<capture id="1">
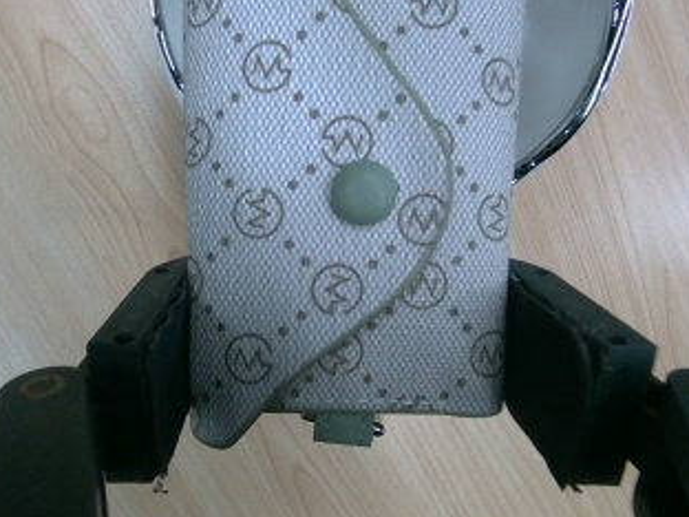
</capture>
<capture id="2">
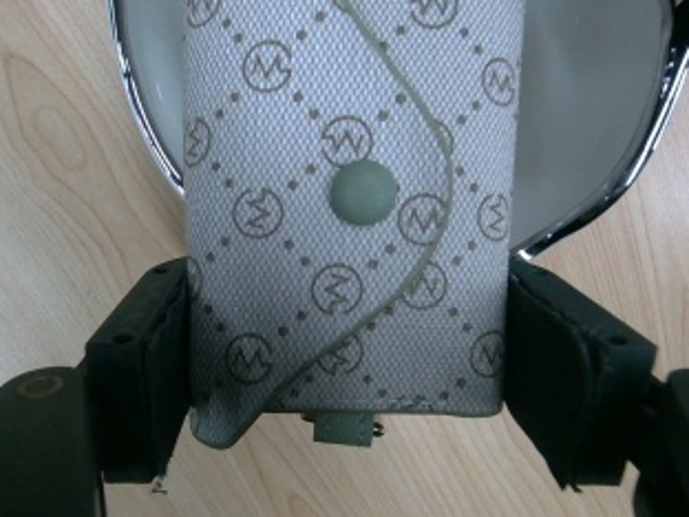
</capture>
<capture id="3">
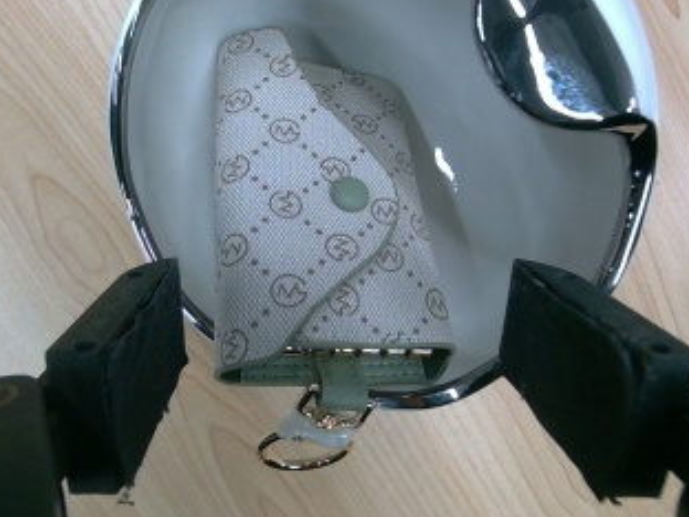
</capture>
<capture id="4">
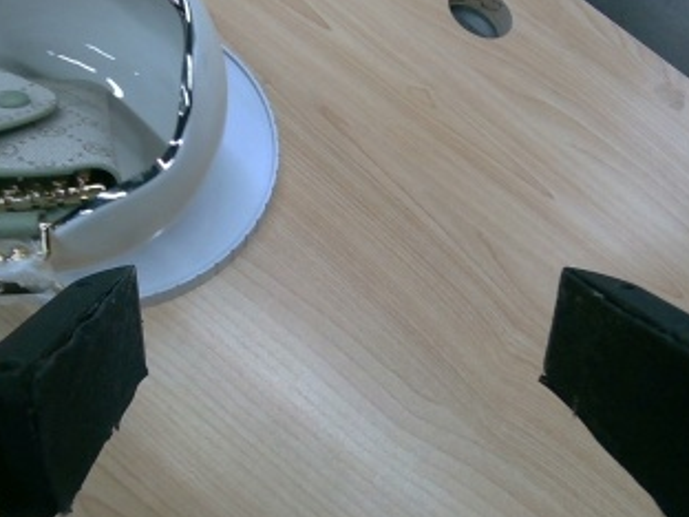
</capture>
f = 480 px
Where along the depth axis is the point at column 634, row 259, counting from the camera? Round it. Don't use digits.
twelve inches
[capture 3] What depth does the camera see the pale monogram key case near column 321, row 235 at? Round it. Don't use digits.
five inches
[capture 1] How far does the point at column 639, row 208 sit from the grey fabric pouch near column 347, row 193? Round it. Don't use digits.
ten inches
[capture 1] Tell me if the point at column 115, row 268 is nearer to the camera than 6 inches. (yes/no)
no
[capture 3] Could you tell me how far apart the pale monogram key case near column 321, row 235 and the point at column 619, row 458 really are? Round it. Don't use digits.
three inches
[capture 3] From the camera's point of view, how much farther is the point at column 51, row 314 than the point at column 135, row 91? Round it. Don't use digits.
three inches
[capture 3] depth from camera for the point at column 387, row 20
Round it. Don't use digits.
six inches
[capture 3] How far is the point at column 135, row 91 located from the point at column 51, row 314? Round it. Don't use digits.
five inches
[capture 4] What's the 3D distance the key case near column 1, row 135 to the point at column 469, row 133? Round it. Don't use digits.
ten inches
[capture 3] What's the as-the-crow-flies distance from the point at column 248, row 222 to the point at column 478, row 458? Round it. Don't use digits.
seven inches
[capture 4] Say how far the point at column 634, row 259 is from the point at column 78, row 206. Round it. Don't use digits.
twelve inches
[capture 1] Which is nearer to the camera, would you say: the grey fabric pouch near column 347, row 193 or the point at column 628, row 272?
the grey fabric pouch near column 347, row 193
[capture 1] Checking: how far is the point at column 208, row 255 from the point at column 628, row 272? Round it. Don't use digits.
ten inches
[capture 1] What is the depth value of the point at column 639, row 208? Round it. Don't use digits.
eleven inches
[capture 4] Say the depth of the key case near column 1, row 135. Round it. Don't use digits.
six inches
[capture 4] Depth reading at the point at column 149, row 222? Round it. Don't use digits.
six inches
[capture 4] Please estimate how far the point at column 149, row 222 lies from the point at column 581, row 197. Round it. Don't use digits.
eleven inches
